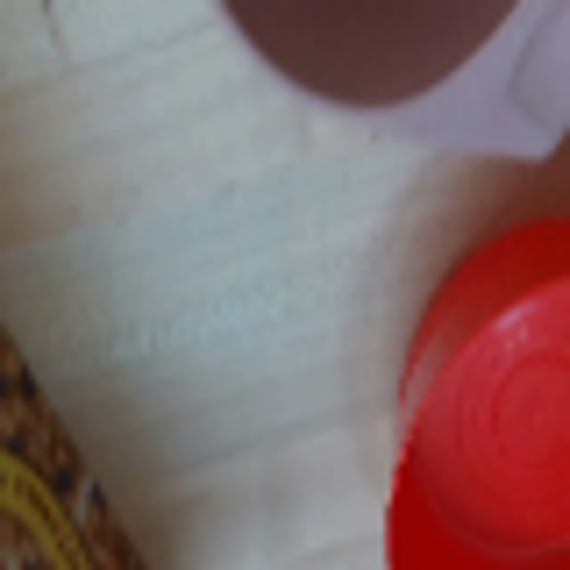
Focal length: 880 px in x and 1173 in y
Operator: Which is closer to the camera if you compare the point at (195, 559) and the point at (359, 217)?
Robot: point at (359, 217)
Operator: Which object, the point at (195, 388) or the point at (39, 46), has more distance to the camera?
Robot: point at (195, 388)
Operator: Roughly how far is the point at (96, 39) from the point at (24, 423) in the actual scene (centimetres)? Leave out the unit.
Robot: 8.9
Operator: Distance of the point at (39, 46) relative to the point at (195, 559) (centimetres)? Leave out the unit.
Robot: 14.0
Operator: The point at (24, 423) closer than 20 cm to the lens?
Robot: no
Operator: Give the depth of the point at (96, 39) relative to the camera. [centimetres] Leave out the unit.
Robot: 24.4
Operator: Distance of the point at (331, 131) from camera < 10 cm?
Robot: no
Operator: Tell me the distance between the point at (359, 217) and the point at (195, 388). [centimetres] Leave out the unit.
Robot: 6.7
